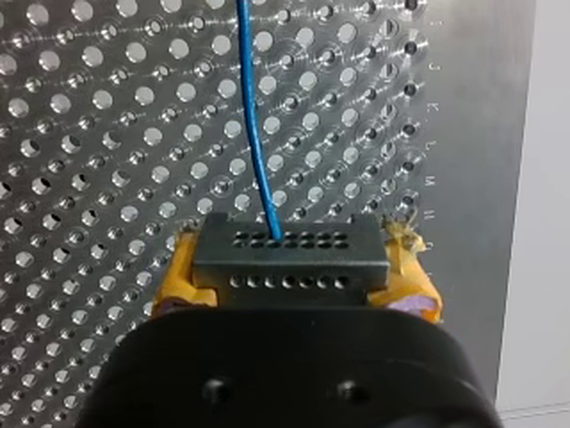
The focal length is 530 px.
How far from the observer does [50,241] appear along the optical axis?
29.8 centimetres

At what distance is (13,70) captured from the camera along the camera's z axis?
25.4cm

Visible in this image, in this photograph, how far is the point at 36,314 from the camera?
315mm

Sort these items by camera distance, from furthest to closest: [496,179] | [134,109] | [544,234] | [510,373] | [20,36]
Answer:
[510,373] > [544,234] > [496,179] > [134,109] > [20,36]

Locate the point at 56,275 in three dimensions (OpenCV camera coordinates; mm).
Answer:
(-131, 35, 308)

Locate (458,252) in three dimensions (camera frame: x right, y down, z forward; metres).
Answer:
(0.111, 0.024, 0.340)

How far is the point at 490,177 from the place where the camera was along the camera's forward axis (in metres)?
0.321

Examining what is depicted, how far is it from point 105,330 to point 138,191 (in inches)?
3.63

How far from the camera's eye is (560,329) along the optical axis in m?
1.180

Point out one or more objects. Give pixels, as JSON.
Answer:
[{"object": "thin blue cable", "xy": [252, 129]}]

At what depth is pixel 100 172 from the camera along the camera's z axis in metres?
0.289

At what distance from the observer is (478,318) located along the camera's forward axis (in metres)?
0.361

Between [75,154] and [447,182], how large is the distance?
8.24 inches

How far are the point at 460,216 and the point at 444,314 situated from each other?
0.235ft

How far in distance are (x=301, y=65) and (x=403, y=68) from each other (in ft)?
0.182

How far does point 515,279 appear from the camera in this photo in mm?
1125

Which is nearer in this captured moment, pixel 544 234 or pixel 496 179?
pixel 496 179

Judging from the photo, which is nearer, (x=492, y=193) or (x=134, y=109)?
(x=134, y=109)
